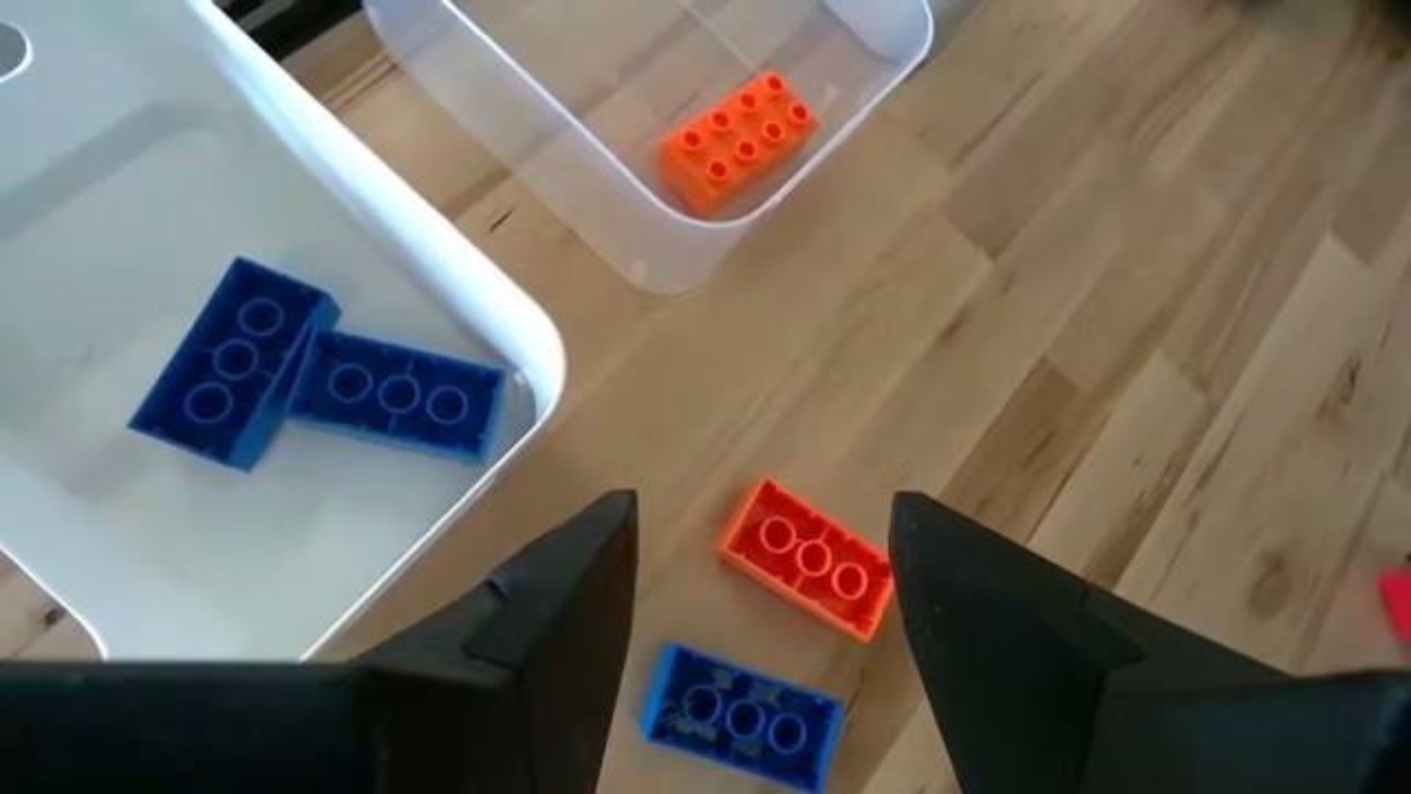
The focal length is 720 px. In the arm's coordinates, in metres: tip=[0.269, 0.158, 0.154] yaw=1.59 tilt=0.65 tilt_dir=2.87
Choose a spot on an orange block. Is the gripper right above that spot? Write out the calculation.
Orange block: pixel (741, 140)
Spot straight below the gripper: (644, 574)
Offset right in the picture ≈ 0.033 m
Offset up in the picture ≈ 0.172 m
Picture right, in the arm's axes = (cos(yaw), sin(yaw)) = (cos(1.59), sin(1.59)) = (-0.019, 1.000)
Picture up, in the arm's axes = (-sin(yaw), cos(yaw)) = (-1.000, -0.019)
Move = offset right × picture right + offset up × picture up = 0.033 × (-0.019, 1.000) + 0.172 × (-1.000, -0.019) = (-0.173, 0.030) m
Target = tip + move = (0.269, 0.158) + (-0.173, 0.030) = (0.096, 0.188) m
Length of the move = √((-0.173)² + 0.030²) = 0.176 m
Lined up (within 0.02 m)? 0.176 ≥ 0.02, so no
